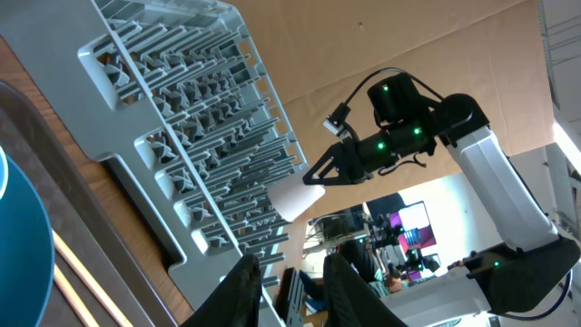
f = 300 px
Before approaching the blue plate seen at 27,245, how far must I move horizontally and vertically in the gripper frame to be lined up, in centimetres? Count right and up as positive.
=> (-18.5, -6.9)
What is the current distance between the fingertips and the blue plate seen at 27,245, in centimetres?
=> 21.5
